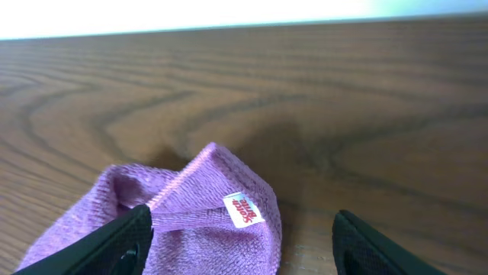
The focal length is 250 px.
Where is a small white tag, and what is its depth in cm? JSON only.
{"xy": [245, 213], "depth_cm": 14.4}
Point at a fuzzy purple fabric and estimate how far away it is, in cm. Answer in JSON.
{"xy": [200, 245], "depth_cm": 16.2}
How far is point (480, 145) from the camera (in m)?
0.135
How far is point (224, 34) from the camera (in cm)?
21.7
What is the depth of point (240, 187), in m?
0.126
